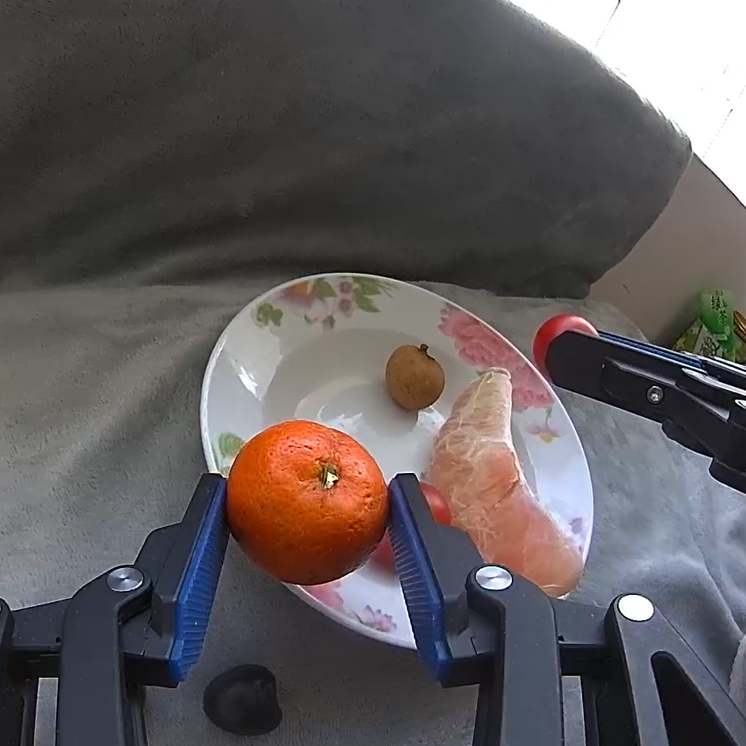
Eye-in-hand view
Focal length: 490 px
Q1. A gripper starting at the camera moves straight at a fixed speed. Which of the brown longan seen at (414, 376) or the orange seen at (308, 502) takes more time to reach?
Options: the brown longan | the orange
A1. the brown longan

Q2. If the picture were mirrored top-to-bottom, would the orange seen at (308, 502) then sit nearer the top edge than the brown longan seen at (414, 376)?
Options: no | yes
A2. yes

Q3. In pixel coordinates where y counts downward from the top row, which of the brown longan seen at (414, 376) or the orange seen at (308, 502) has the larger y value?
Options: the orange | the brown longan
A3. the orange

